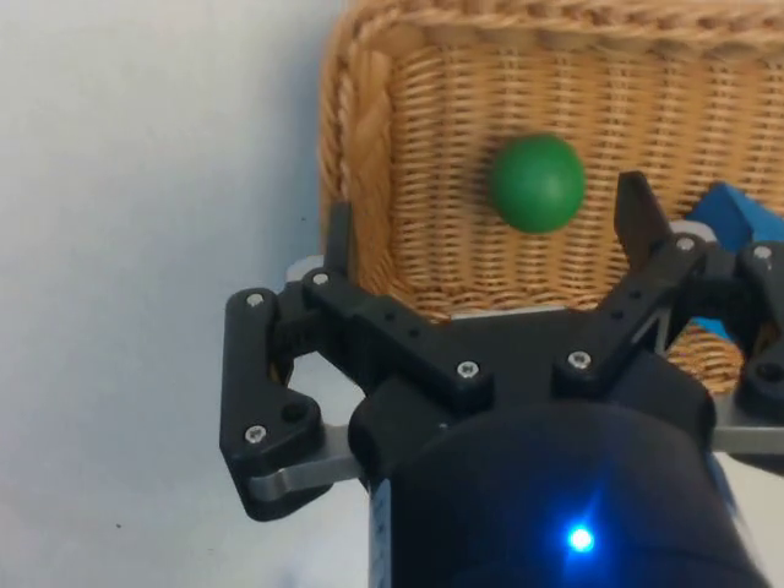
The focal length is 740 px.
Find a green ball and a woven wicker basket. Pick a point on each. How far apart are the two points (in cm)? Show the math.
Green ball: pixel (537, 177), depth ~ 32.8 cm
Woven wicker basket: pixel (665, 88), depth ~ 33.7 cm
Offset in the image plane ~ 7.2 cm
Depth offset = 33.7 - 32.8 = 0.9 cm
Distance = sqrt(offset in the image plane**2 + depth offset**2) = sqrt(7.2**2 + 0.9**2) = 7.3 cm
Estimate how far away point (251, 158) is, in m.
0.365
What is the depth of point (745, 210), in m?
0.344
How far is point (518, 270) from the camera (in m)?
0.391
